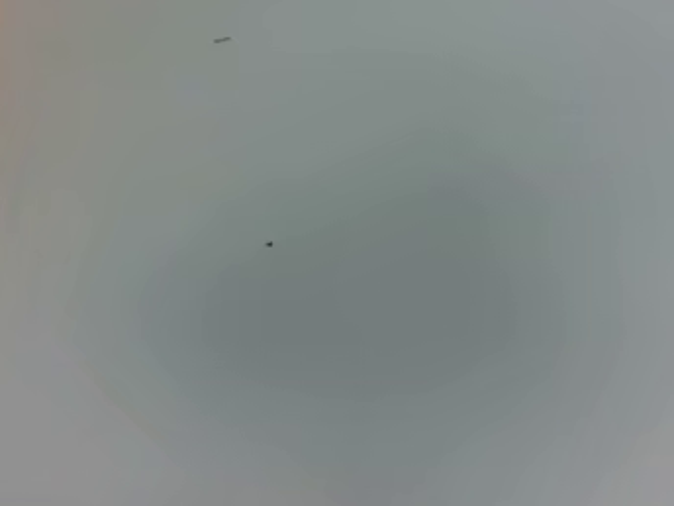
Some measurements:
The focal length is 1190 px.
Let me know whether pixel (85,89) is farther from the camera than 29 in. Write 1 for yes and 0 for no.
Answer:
0
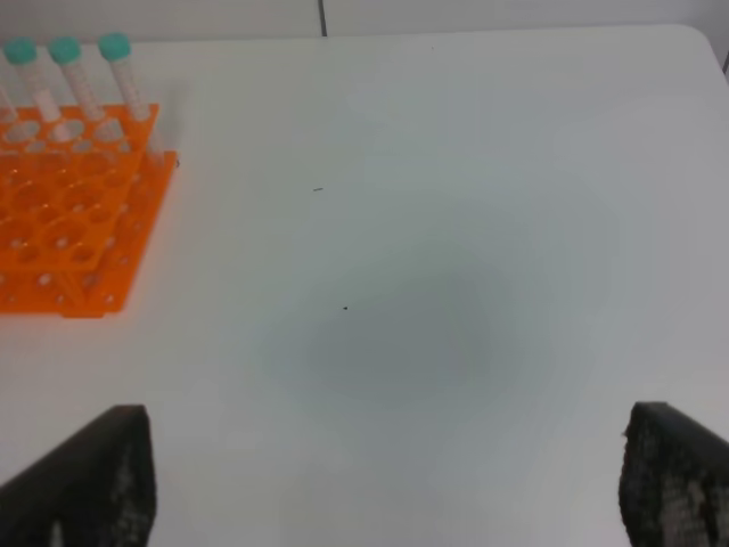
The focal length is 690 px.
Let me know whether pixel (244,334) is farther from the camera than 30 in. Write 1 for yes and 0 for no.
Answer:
0
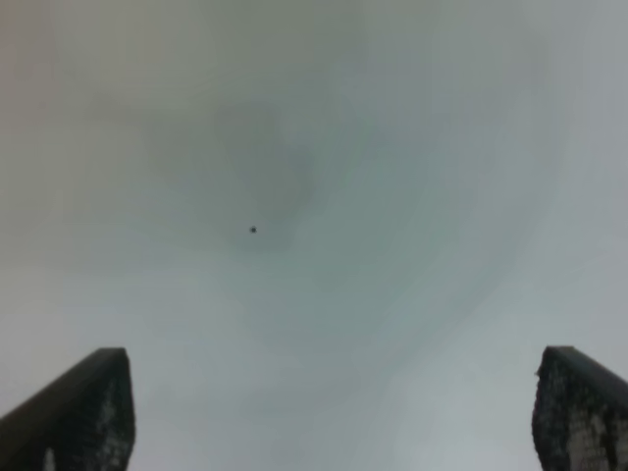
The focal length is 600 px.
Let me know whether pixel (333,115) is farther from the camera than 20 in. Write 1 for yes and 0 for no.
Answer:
0
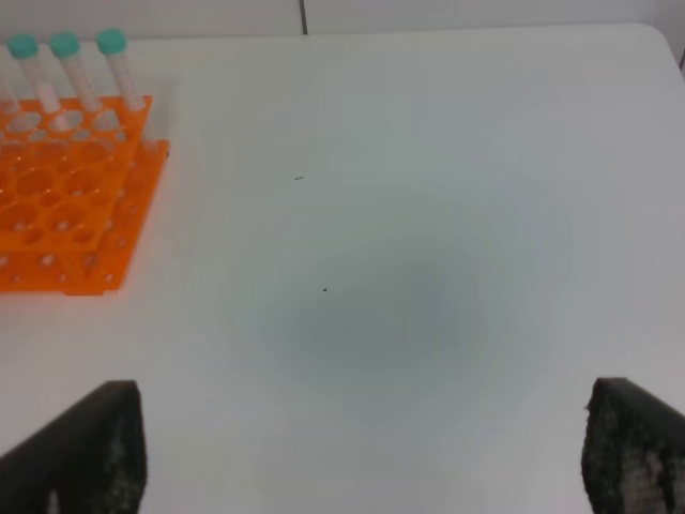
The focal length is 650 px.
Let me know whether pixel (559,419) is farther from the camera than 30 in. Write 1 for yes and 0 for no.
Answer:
0
